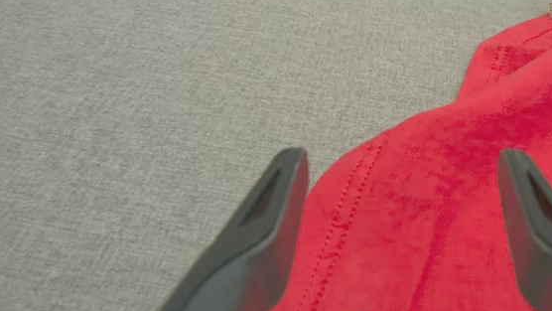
**Question:** Could you estimate how far the surface at (509,92) is from the camera?
A) 323 millimeters B) 190 millimeters C) 548 millimeters
**Answer:** B

**Question:** depth check: the surface at (422,168) vs the surface at (225,48), which is farther
A) the surface at (225,48) B) the surface at (422,168)
**Answer:** A

**Question:** depth of the surface at (448,88)
A) 395 millimeters B) 684 millimeters C) 228 millimeters D) 1185 millimeters
**Answer:** C

**Question:** Please identify which of the surface at (216,280) and the surface at (45,235) is nearest the camera.
A) the surface at (216,280) B) the surface at (45,235)
**Answer:** A

